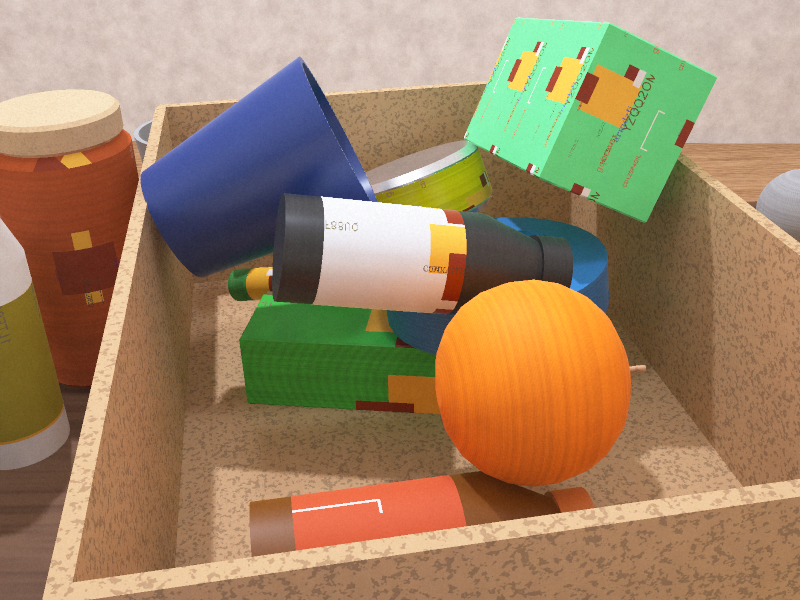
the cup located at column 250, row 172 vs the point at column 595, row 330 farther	cup located at column 250, row 172
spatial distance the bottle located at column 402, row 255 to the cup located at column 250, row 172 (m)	0.08
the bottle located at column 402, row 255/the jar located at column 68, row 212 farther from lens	jar
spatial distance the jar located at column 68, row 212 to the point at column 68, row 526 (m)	0.24
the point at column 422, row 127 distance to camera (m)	0.55
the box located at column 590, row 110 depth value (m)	0.39
